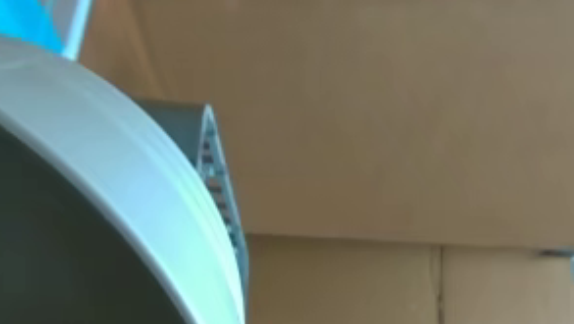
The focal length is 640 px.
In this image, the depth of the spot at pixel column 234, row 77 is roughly 816 mm.
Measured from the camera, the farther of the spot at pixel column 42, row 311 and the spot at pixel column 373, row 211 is the spot at pixel column 373, row 211.
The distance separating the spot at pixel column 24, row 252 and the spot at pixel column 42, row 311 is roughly 14 mm.
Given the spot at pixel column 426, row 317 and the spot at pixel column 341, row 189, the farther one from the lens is the spot at pixel column 426, row 317.
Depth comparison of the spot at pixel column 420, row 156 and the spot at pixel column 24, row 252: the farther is the spot at pixel column 420, row 156.
